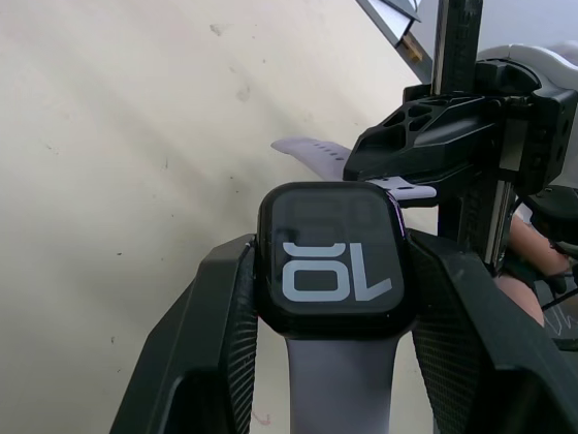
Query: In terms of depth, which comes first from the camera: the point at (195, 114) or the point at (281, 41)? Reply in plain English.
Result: Between the point at (195, 114) and the point at (281, 41), the one more in the foreground is the point at (195, 114).
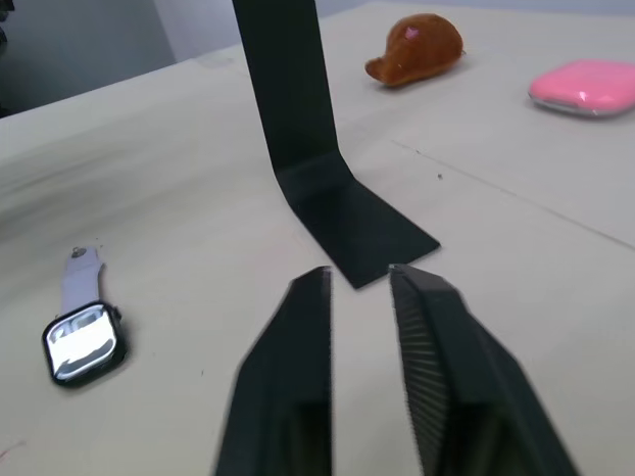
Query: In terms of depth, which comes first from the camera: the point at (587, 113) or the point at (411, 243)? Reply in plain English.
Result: Between the point at (587, 113) and the point at (411, 243), the one more in the foreground is the point at (411, 243).
